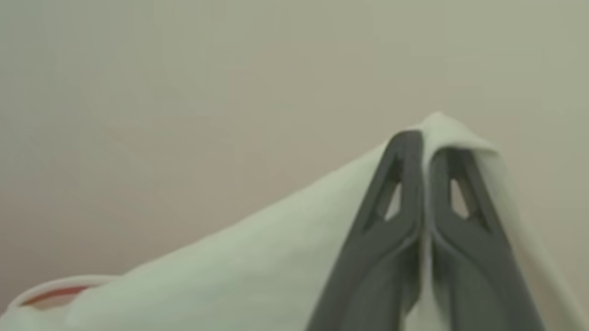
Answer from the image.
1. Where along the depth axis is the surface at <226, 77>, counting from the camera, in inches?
~11.3in
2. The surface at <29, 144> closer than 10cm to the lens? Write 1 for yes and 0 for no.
0
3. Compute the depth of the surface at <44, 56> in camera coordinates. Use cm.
~32.2cm
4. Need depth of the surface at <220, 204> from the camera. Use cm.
~31.0cm
